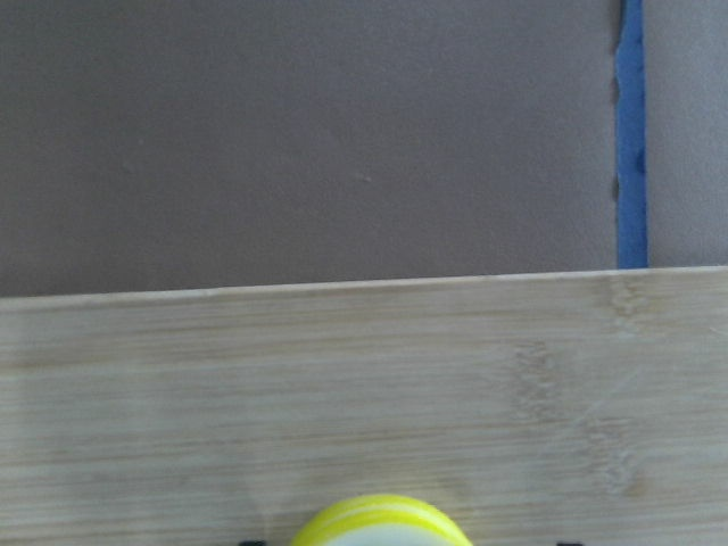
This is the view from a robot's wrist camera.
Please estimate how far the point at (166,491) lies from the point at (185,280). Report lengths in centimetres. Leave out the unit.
6.2
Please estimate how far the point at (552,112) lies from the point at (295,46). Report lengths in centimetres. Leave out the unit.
8.8
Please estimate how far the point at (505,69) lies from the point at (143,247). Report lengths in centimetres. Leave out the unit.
13.2
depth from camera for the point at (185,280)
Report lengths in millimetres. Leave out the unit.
167
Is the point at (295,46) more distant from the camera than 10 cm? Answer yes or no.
Yes.
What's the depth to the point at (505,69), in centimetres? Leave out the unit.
17.6
